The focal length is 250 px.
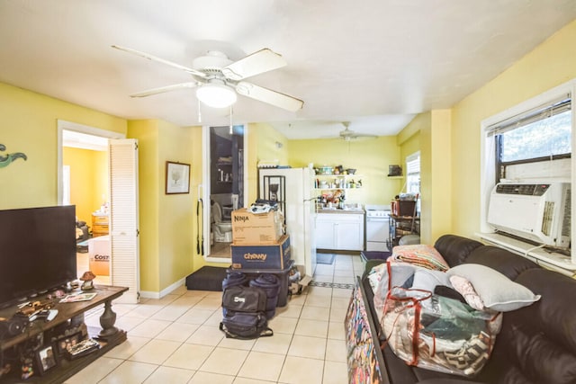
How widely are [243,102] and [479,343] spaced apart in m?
2.73

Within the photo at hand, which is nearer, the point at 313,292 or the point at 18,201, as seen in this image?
the point at 18,201

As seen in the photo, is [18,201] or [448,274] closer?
[448,274]

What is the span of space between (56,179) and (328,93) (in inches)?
113

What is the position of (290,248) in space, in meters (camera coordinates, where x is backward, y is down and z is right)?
(-3.70, 0.84, 0.03)

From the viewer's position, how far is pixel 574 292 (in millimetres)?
1060

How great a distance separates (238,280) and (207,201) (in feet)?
5.22

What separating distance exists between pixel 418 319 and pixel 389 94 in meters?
2.03

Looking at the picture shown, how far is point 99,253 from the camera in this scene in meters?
3.91

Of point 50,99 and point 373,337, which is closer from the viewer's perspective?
point 373,337

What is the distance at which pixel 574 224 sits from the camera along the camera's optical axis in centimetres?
132

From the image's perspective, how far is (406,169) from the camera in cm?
515

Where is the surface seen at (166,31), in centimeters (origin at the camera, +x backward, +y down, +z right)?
(-143, -91, -69)

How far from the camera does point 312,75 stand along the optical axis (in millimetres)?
2045

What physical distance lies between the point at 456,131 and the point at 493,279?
1.94 m

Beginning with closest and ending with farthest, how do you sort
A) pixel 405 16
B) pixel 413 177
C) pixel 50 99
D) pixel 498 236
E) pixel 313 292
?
pixel 405 16 < pixel 498 236 < pixel 50 99 < pixel 313 292 < pixel 413 177

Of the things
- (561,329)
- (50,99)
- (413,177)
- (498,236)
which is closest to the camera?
(561,329)

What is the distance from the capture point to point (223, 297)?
269cm

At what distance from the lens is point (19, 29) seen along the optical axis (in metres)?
1.40

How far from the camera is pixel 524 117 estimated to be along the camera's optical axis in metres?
1.74

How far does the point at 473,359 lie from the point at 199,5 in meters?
2.19

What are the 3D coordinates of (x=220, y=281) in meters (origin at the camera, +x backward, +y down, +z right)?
(-3.59, 1.29, -0.97)

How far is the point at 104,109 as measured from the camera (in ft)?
9.48
